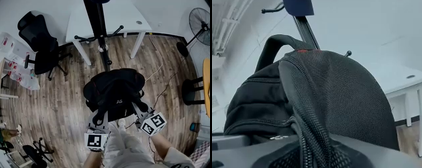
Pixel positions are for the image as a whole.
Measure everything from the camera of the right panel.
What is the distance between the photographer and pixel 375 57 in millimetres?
1030

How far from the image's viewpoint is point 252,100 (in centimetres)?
15.4

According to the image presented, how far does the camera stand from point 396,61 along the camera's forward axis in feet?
3.044

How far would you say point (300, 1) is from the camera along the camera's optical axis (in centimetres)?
32.3

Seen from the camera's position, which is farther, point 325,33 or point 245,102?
point 325,33

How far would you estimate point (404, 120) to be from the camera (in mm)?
1014

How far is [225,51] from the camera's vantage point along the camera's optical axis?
8.440 feet

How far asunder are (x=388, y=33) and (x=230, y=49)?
388.5 centimetres

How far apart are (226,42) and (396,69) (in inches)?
131.15

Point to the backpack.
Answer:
(323,97)

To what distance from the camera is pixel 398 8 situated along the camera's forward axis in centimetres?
76.6

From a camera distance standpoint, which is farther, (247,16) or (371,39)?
(247,16)

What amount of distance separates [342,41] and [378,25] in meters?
0.445

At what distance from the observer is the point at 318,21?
1222 mm

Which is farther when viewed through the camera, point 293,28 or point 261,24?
point 261,24

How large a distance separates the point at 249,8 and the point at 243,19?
0.350 m

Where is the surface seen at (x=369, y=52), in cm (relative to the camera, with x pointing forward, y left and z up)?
(104.6, -59.2, 36.2)

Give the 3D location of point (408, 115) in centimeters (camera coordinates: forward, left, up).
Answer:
(96.8, -112.7, -38.3)
